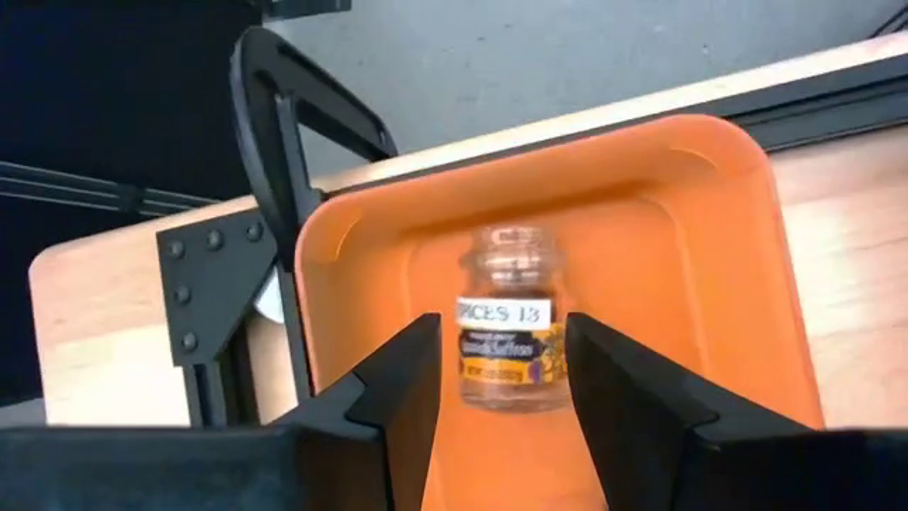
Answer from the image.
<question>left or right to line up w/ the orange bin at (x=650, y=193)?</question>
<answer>right</answer>
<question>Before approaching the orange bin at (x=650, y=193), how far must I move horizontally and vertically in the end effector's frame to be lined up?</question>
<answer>right 6.0 centimetres, up 2.1 centimetres</answer>
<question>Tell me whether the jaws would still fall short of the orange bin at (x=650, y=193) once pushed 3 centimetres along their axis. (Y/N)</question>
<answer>Y</answer>
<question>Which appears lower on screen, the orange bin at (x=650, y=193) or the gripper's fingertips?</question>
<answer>the gripper's fingertips</answer>
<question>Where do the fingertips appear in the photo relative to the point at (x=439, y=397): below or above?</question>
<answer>above</answer>
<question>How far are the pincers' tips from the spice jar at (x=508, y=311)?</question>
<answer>2.8 centimetres</answer>
